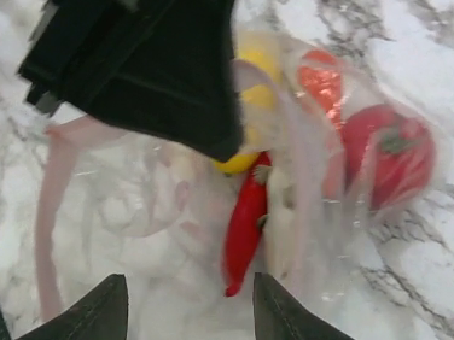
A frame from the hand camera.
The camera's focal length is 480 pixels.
The arm nudges the red tomato at pixel (402, 158) directly toward the red chili at pixel (244, 232). In which image direction does the red tomato at pixel (402, 158) move, left or right? Answer: left
If a person described the red chili at pixel (244, 232) as being to the left of the red tomato at pixel (402, 158) here, did they make an error? Answer: no
If a scanner read this picture from top to bottom, which of the red tomato at pixel (402, 158) or the red chili at pixel (244, 232) would get scanned first? Answer: the red tomato
